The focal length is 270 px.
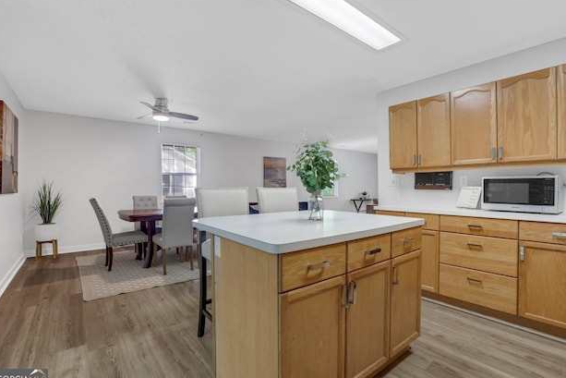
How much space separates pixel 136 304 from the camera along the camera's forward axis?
2673 millimetres

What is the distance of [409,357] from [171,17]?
2.97 metres

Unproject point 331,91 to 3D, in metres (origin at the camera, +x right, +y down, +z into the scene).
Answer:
(0.66, -1.33, 3.69)

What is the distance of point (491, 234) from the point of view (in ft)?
7.51

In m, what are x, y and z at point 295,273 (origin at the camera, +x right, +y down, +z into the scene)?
(0.05, 0.34, 1.10)

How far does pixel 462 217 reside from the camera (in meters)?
2.45

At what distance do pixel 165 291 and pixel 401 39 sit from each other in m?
3.43

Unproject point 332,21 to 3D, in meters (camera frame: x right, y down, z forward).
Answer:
(0.39, -1.29, 2.09)

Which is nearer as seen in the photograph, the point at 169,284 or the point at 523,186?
the point at 523,186

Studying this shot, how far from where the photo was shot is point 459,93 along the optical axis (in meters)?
2.67

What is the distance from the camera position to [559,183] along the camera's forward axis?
85.3 inches

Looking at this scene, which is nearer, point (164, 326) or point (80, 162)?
point (164, 326)

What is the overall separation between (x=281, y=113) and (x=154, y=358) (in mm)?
3992

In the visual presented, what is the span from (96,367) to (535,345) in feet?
9.97

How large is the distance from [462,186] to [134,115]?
523cm

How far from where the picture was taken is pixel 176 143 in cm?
602

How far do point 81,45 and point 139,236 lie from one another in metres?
2.46

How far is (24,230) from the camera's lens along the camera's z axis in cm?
446

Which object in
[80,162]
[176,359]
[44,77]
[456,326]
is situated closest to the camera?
[176,359]

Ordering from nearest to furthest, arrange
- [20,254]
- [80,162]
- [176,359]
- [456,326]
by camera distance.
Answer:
[176,359]
[456,326]
[20,254]
[80,162]

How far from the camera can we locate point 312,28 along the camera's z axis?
218cm

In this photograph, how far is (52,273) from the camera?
366 cm
